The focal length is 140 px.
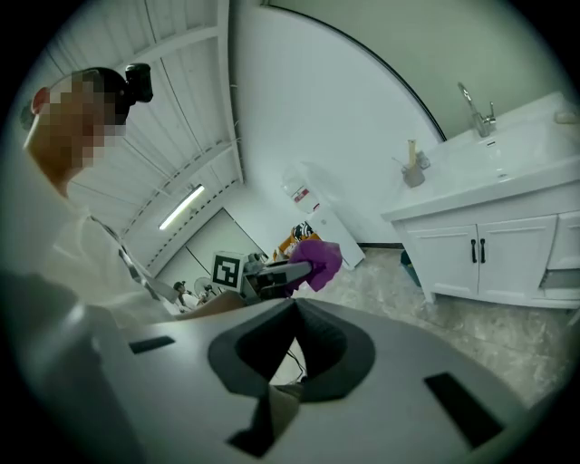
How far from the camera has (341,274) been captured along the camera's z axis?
1741mm

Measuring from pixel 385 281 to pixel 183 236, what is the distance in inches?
204.65

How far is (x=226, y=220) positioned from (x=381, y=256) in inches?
164.56

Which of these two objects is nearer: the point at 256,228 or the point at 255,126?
the point at 255,126

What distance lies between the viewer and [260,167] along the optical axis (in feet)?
8.148

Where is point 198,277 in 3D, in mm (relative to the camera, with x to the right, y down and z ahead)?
(-3052, 1474, 3733)

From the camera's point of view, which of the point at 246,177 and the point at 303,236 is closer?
the point at 303,236

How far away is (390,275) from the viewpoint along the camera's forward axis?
1129 millimetres

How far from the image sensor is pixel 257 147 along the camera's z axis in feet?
6.559

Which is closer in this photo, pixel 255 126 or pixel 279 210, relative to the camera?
pixel 255 126

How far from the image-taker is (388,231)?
4.109 ft

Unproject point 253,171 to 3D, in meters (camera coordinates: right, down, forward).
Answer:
(-0.942, -1.385, 2.965)

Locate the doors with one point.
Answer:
[476,257]

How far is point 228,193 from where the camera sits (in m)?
4.081

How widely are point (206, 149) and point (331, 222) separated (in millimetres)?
2593

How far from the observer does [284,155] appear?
1674mm

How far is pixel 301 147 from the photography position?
52.71 inches

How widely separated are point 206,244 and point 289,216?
2871mm

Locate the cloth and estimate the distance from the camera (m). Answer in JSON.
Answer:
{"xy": [317, 262], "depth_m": 0.256}
